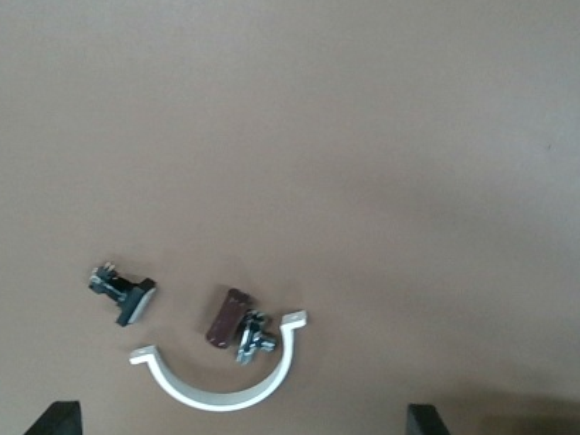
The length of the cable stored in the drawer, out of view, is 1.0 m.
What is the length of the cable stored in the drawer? The cable in the drawer is 1.0 m long.
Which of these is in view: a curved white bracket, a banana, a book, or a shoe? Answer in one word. Bracket
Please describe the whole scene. A few small parts lie on a plain brownish surface, including a curved white piece, a dark reddish-brown piece, a shiny metal part and a small black part. The dark tips of a gripper show at the bottom edge, and most of the surface is empty.
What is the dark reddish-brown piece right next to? It is right next to a shiny silver metal part.
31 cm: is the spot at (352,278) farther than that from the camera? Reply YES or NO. YES.
